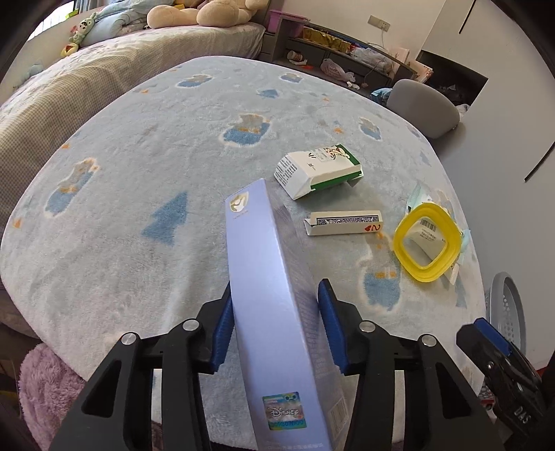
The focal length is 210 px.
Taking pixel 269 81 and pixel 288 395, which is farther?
pixel 269 81

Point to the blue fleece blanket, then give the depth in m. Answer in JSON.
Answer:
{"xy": [139, 173], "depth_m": 0.172}

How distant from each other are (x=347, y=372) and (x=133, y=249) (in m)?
0.160

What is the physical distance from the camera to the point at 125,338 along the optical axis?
0.200ft

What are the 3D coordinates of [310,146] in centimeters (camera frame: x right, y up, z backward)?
(4.0, 11.5, -25.3)

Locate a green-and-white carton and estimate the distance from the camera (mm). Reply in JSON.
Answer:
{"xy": [317, 170], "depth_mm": 187}

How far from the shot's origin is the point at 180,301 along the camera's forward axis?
0.129 m

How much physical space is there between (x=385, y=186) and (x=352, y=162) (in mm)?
76

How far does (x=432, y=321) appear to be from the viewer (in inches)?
6.56

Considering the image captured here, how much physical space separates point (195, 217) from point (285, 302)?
111 mm

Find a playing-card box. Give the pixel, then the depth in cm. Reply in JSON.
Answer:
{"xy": [343, 222], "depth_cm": 18.3}

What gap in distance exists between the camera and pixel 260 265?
10.7 centimetres

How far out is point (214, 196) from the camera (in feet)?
0.586

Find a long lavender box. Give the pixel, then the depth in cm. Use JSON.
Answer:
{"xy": [264, 278], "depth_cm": 10.3}

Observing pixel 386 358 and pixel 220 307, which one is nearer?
pixel 386 358

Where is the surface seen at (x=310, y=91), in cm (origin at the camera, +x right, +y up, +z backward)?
(6.9, 30.9, -37.3)

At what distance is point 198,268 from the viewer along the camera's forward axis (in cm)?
14.4

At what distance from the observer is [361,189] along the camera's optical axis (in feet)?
0.767

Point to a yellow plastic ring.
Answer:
(402,243)

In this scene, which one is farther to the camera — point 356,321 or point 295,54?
point 295,54

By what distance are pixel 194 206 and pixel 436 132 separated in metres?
1.065

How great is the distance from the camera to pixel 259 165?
0.212 metres
